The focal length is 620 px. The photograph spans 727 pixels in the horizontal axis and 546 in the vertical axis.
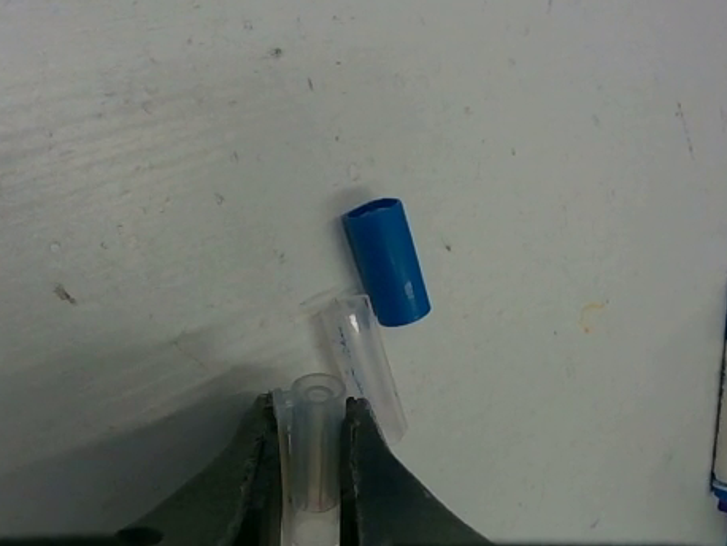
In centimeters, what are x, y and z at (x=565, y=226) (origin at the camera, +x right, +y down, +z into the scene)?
(7.2, -1.7, 22.3)

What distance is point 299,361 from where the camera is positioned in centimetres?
15.6

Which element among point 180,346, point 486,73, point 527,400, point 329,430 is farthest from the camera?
point 527,400

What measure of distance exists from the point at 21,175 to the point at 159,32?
0.041 metres

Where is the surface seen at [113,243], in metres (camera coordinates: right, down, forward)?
(-0.051, -0.006, 0.127)

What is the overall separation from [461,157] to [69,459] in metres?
0.132

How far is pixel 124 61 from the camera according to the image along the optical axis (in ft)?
0.416

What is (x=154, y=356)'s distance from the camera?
0.133 meters

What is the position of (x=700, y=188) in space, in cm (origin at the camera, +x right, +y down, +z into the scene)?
(15.6, -3.9, 28.6)

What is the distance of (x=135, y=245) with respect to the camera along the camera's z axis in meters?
0.130

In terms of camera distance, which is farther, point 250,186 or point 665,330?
point 665,330

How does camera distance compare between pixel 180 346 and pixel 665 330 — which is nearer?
pixel 180 346

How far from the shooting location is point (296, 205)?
15.3 centimetres

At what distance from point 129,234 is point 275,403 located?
47 mm

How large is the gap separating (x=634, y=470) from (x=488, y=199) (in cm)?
15.1

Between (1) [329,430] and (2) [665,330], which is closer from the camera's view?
(1) [329,430]

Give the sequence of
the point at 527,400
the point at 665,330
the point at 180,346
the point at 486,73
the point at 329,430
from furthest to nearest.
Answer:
the point at 665,330
the point at 527,400
the point at 486,73
the point at 180,346
the point at 329,430

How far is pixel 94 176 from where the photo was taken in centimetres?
12.4

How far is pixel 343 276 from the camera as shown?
16.3cm

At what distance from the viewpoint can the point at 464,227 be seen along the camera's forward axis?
19.1 cm

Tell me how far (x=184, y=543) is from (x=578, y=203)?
197 millimetres

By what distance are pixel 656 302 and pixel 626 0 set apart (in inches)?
4.82

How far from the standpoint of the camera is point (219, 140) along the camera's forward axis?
0.140m
